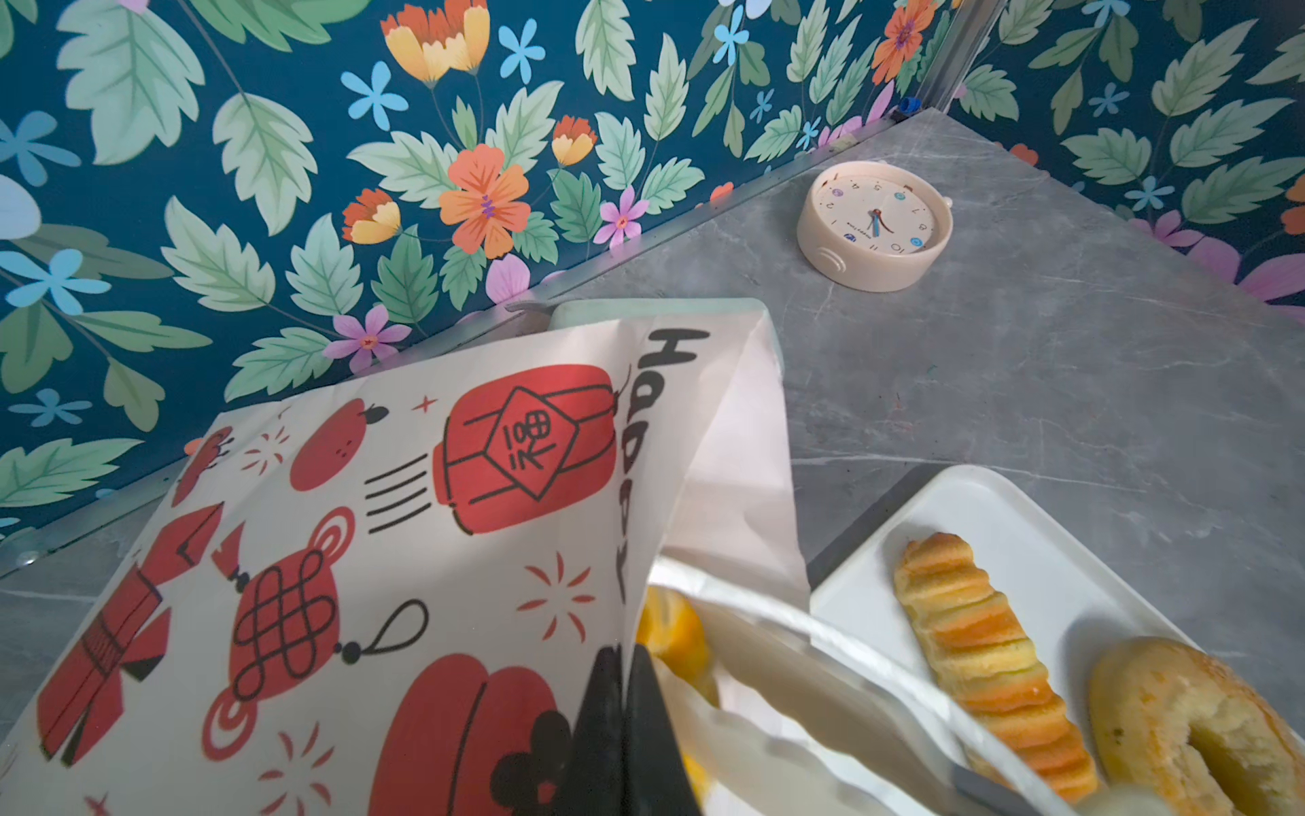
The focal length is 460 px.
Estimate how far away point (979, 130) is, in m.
0.579
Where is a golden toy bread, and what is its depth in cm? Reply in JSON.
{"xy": [981, 653], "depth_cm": 24.0}
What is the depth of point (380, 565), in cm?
14.7
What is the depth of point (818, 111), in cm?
49.7
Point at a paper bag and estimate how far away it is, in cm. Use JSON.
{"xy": [364, 604], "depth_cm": 14.2}
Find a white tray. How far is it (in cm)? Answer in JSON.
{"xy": [1076, 604], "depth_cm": 28.2}
